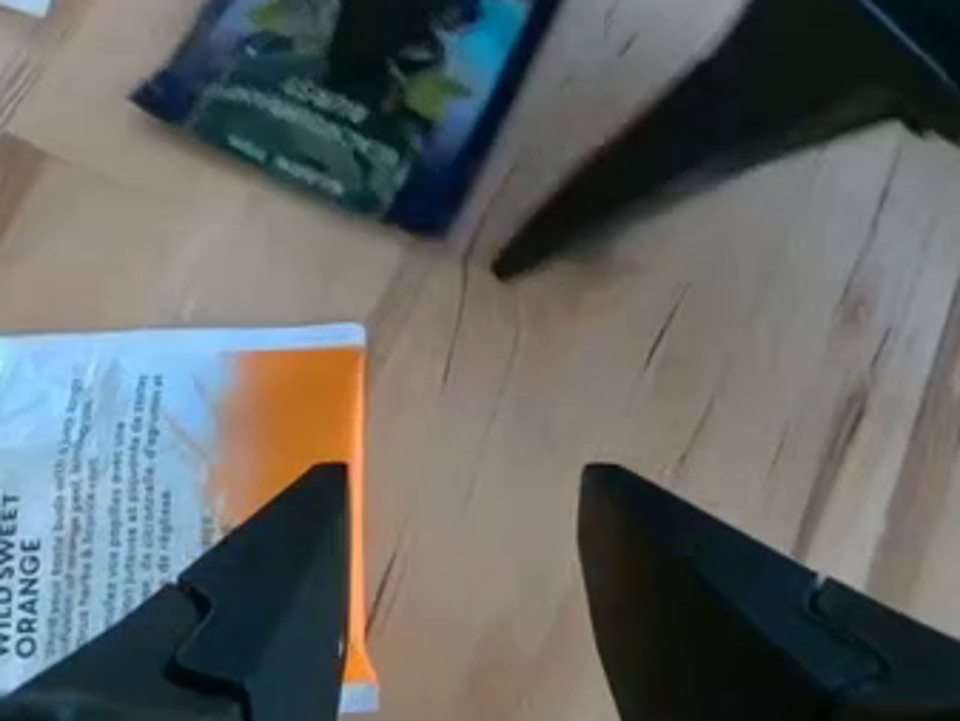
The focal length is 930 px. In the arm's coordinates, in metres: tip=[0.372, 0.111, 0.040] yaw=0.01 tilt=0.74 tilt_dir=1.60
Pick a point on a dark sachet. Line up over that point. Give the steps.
Dark sachet: pixel (385, 149)
Where the gripper would land: (462, 562)
Offset right in the image: about -0.012 m
Offset up in the image: about 0.075 m
Image right, in the arm's axes = (cos(yaw), sin(yaw)) = (cos(0.01), sin(0.01)) = (1.000, 0.010)
Image up, in the arm's axes = (-sin(yaw), cos(yaw)) = (-0.010, 1.000)
Move = offset right * image right + offset up * image up = -0.012 * (1.000, 0.010) + 0.075 * (-0.010, 1.000) = (-0.013, 0.075) m
Goal = tip + move = (0.372, 0.111) + (-0.013, 0.075) = (0.359, 0.186) m
Distance to move = sqrt((-0.013)^2 + 0.075^2) = 0.076 m
Lined up already (within 0.02 m)? 0.076 >= 0.02, so no
